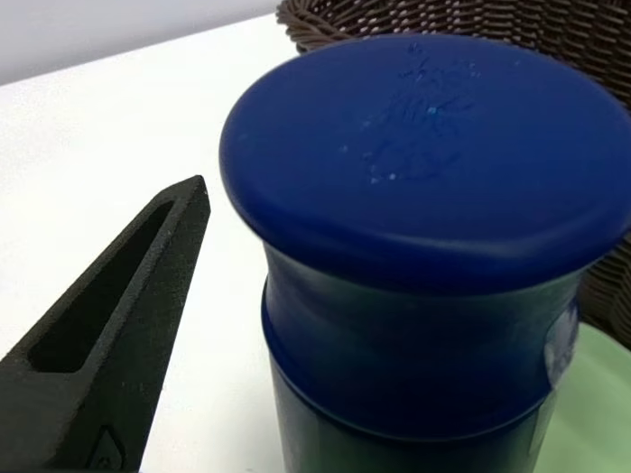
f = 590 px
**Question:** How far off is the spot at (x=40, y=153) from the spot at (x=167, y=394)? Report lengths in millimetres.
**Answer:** 229 millimetres

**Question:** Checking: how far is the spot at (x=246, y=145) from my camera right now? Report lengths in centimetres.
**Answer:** 6.3 centimetres

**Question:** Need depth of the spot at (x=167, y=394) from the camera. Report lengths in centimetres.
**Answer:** 25.6 centimetres

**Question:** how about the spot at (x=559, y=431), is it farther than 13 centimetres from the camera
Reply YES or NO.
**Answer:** YES

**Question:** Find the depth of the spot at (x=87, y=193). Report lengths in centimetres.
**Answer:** 37.0 centimetres

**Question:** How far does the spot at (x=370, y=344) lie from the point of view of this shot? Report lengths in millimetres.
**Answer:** 64 millimetres

